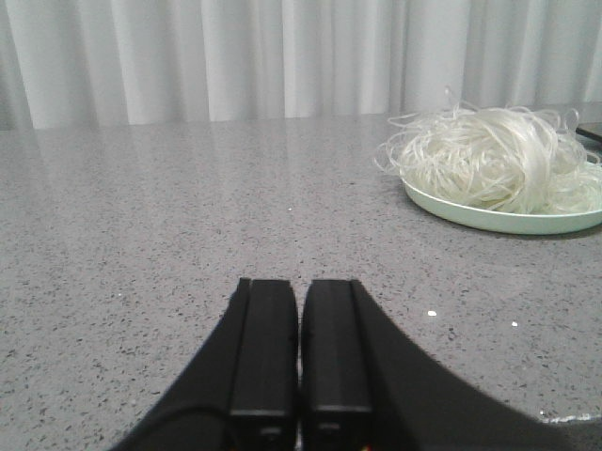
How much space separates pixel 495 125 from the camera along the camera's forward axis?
1.204ft

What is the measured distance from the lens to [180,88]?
77.5 centimetres

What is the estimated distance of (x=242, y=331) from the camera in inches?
3.59

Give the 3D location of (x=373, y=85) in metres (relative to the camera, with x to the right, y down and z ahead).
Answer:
(0.122, -0.202, 0.781)

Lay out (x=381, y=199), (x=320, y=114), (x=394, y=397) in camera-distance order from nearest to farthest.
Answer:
(x=394, y=397)
(x=381, y=199)
(x=320, y=114)

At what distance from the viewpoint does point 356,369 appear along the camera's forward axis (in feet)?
0.275

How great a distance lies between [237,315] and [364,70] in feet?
2.397

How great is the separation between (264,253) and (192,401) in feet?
0.886

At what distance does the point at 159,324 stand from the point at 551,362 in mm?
207

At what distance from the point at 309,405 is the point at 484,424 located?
28 millimetres

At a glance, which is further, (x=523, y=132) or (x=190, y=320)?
(x=523, y=132)

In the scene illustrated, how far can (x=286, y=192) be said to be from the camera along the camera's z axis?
1.492 feet

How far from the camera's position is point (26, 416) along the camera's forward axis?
0.679 feet

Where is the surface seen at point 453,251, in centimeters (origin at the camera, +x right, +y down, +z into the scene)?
(10.9, 3.4, 33.3)

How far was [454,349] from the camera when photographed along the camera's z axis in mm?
238

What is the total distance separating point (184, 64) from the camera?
2.488 feet

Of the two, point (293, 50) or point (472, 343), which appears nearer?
point (472, 343)

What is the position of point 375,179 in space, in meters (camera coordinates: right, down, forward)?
(0.077, -0.026, 0.480)

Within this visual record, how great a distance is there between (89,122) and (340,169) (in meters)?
0.493

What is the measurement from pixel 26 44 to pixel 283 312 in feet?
2.588

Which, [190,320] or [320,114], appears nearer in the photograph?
[190,320]

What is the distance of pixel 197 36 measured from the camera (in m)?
0.737

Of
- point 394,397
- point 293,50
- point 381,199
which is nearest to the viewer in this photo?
point 394,397
